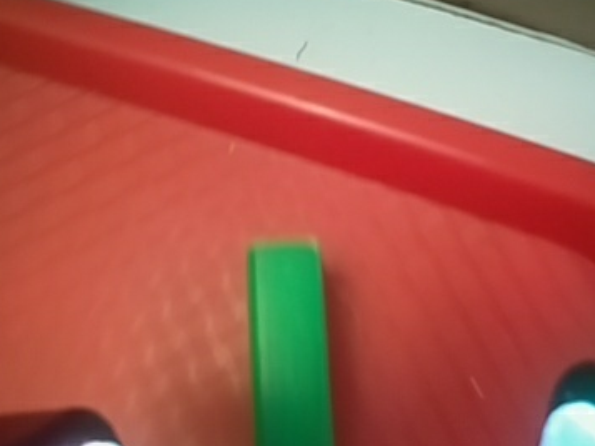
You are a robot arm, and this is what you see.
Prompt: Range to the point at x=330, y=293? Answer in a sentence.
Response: The scene depth at the point at x=330, y=293 is 135 millimeters.

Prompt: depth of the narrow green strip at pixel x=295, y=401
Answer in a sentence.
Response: Along the camera's viewing axis, the narrow green strip at pixel x=295, y=401 is 102 millimeters out.

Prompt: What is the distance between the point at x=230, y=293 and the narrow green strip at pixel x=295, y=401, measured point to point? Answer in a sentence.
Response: As the crow flies, the point at x=230, y=293 to the narrow green strip at pixel x=295, y=401 is 42 millimeters.

